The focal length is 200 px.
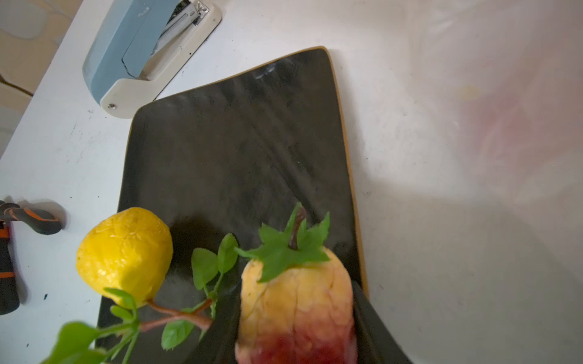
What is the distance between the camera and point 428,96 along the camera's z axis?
14.2 centimetres

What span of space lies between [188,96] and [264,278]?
17.9cm

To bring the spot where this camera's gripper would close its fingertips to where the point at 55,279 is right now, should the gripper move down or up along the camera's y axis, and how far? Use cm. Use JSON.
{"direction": "down", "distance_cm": 5.0}

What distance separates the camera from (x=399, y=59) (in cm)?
15.4

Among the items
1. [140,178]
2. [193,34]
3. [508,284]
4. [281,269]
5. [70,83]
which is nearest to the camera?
[281,269]

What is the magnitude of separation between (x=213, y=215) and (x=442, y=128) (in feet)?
0.566

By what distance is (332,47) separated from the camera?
0.571ft

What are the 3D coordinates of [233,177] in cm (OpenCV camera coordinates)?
(-5.0, 0.1, 15.9)

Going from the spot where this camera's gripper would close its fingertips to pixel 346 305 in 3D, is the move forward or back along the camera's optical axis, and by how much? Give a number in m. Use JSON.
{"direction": "back", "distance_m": 0.022}

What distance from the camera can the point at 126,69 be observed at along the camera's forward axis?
199 mm

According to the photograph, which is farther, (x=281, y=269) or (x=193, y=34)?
(x=193, y=34)

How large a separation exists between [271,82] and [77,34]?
1.303ft

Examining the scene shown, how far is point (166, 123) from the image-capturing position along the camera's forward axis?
0.190 m

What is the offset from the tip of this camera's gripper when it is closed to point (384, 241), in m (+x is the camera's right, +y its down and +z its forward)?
(0.057, -0.012, 0.036)

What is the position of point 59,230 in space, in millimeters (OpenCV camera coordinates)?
(-264, 55, 226)

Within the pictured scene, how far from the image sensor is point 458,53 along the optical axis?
14.3 centimetres

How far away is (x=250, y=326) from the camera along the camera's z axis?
6.8 cm

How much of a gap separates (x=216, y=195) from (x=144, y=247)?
0.176 ft

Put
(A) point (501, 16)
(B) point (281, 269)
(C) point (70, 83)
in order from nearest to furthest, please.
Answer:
1. (B) point (281, 269)
2. (A) point (501, 16)
3. (C) point (70, 83)

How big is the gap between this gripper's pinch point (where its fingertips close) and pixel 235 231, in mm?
71

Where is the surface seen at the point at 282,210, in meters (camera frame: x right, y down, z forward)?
(-0.010, 0.022, 0.140)

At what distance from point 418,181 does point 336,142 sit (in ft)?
0.191

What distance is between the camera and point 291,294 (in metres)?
0.069

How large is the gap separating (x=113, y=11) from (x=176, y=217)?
0.602 ft

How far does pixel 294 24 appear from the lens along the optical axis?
0.633 feet

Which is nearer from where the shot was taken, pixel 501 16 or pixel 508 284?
pixel 508 284

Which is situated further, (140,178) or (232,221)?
(140,178)
